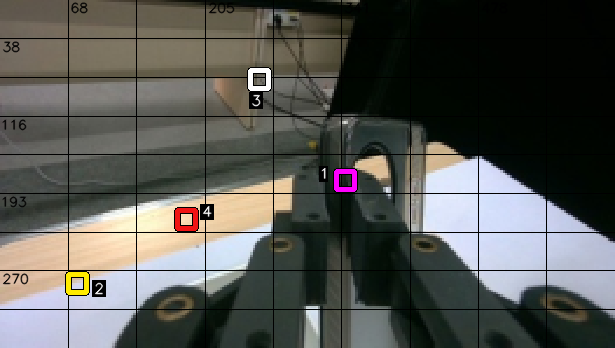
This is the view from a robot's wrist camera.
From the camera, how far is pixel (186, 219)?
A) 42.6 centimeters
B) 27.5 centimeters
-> A
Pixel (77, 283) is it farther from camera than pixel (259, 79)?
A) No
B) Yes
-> A
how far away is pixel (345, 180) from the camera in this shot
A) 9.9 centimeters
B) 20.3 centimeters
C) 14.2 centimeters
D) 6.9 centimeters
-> A
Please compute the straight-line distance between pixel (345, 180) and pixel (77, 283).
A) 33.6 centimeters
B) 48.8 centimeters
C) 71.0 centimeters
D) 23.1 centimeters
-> A
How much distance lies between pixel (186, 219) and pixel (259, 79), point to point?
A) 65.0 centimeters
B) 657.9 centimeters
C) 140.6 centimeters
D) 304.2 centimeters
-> C
